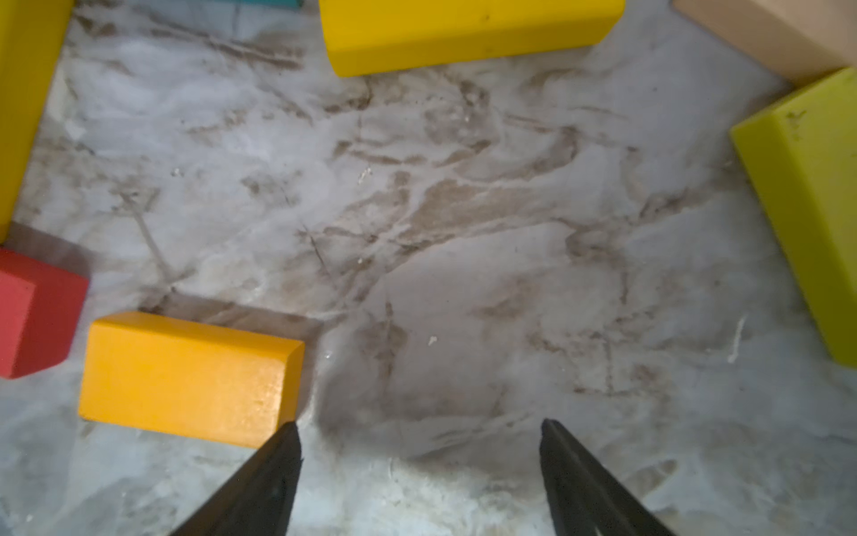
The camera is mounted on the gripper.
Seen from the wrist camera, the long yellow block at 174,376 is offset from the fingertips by 3.0 inches left.
